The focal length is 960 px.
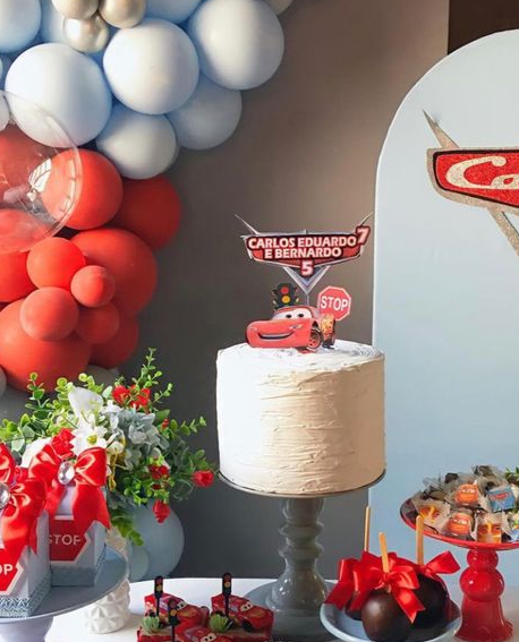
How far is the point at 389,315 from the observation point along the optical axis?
7.82 feet

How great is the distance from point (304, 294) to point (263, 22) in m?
0.84

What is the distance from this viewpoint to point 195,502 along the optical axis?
2904 mm

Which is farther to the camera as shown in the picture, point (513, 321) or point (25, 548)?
point (513, 321)

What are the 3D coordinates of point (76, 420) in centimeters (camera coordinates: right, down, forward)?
(-32, 18, 169)

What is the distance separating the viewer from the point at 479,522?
5.54 ft

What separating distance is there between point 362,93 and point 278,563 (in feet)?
4.61

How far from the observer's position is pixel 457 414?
2386 millimetres

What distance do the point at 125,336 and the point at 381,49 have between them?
1.05m

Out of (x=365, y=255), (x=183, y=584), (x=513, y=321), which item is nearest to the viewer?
(x=183, y=584)

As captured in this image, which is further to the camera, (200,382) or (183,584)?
(200,382)

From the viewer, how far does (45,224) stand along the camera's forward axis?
205cm

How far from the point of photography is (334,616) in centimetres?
154

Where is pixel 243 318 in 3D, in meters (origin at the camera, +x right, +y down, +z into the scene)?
(-0.05, -0.01, 2.84)

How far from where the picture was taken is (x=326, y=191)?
2727 mm

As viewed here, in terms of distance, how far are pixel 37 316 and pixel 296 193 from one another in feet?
2.97

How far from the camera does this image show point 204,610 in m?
1.65

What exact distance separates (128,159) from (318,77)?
651mm

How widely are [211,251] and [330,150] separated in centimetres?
45

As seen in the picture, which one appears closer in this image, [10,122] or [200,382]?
[10,122]

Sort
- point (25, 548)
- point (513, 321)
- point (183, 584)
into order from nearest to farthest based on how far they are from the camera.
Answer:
point (25, 548) → point (183, 584) → point (513, 321)

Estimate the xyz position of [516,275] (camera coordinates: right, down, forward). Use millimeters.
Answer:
(627, -111, 2319)

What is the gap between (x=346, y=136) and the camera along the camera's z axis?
269cm
